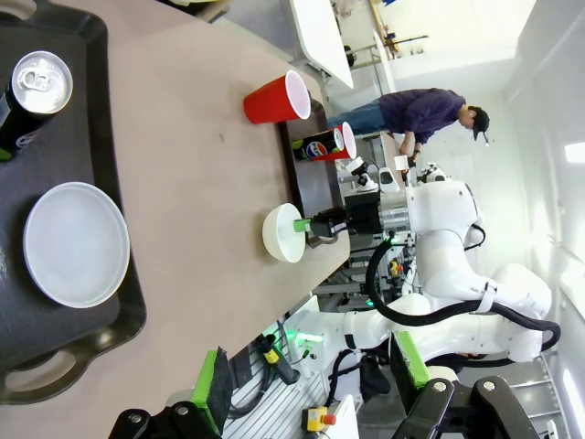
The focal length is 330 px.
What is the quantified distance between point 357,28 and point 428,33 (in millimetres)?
869

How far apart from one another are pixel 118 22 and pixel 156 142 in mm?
190

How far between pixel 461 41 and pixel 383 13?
101.3cm

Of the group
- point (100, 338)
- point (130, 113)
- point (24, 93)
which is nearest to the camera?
point (24, 93)

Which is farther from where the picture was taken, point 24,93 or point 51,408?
point 51,408

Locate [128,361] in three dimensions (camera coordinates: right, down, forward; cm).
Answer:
(-19.4, 16.7, 35.6)

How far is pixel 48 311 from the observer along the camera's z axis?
0.263m

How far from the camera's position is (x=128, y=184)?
1.247ft

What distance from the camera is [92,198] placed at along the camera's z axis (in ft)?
0.987

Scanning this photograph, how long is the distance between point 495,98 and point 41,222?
462.8 centimetres

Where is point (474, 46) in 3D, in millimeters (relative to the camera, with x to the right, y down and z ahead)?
(2267, -2155, 3093)

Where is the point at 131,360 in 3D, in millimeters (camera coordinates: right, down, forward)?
(-191, 166, 359)

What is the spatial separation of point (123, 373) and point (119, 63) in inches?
15.83

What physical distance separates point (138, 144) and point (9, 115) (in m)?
0.235

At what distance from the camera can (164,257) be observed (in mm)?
426

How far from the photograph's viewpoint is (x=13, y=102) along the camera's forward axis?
164 millimetres

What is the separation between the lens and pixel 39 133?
0.864 feet

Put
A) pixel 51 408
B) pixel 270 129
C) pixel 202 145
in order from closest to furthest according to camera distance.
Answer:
pixel 51 408, pixel 202 145, pixel 270 129

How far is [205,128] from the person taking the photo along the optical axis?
530mm

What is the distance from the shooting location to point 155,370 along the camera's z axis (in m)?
0.386

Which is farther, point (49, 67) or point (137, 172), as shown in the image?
point (137, 172)

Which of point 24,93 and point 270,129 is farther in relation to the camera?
point 270,129

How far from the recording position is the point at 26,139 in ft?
0.701
